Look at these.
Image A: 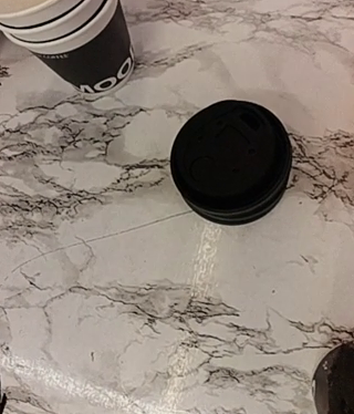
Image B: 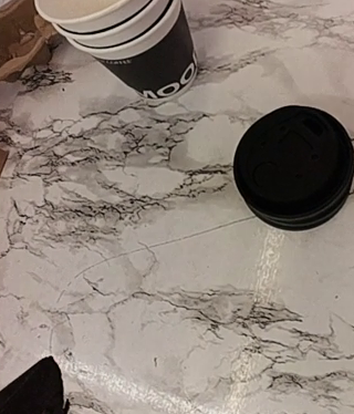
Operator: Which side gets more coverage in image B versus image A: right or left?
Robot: left
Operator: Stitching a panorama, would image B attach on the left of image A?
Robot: yes
